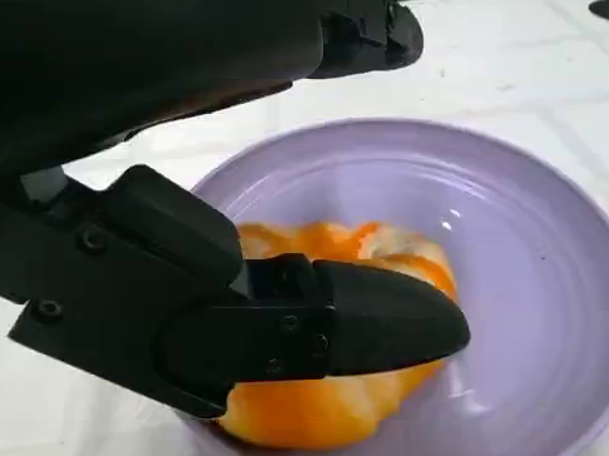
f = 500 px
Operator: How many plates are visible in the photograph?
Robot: There is one plate visible.
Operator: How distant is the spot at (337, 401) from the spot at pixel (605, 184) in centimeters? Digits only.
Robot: 20.8
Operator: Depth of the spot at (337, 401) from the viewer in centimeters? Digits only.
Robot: 15.1
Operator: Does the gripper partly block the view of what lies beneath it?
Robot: Yes, it does.
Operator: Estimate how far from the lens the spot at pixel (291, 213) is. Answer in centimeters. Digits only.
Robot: 25.5
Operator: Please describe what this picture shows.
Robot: A black gripper is positioned over a purple plate that holds something orange and whitish, set on a pale surface.
